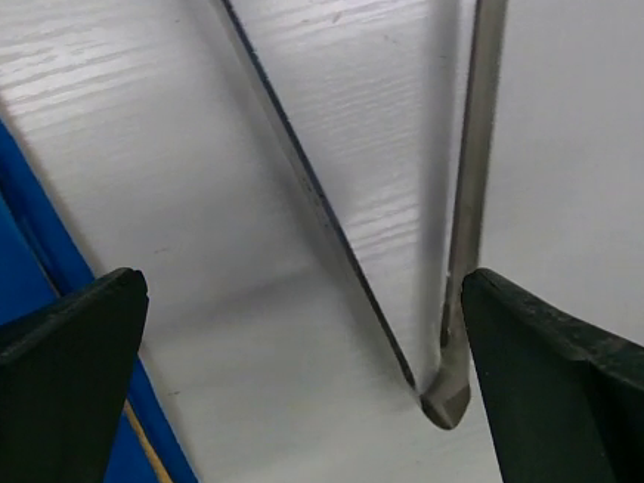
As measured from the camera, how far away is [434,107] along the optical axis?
0.645 ft

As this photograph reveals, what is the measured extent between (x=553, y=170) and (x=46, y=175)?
0.174m

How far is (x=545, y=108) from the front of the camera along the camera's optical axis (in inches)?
8.10

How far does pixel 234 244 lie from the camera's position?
193 mm

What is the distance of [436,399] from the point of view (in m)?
0.222

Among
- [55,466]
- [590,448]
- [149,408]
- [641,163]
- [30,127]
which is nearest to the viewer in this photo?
[590,448]

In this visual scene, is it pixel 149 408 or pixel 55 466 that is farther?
pixel 149 408

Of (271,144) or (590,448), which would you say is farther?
(271,144)

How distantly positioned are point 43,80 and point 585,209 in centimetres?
19.3

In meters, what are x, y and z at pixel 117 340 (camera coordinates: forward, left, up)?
(0.131, 0.046, -0.022)

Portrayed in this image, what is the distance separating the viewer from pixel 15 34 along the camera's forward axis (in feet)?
0.537

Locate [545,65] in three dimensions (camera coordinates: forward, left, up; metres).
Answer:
(0.202, -0.080, 0.063)

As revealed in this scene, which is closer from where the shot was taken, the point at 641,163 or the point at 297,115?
the point at 297,115

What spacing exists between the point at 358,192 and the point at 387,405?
0.271 feet

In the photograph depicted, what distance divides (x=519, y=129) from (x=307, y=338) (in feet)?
0.350

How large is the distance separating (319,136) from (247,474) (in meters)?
0.125

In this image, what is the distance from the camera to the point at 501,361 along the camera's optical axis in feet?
0.386

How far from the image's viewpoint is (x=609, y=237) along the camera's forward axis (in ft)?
0.737

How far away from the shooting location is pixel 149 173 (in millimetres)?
181

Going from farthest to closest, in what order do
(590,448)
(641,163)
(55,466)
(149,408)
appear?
(641,163) > (149,408) > (55,466) > (590,448)

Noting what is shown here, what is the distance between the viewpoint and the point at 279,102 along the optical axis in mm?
185

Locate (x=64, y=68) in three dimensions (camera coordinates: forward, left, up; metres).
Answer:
(0.169, 0.076, 0.051)

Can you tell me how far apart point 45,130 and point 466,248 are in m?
0.146
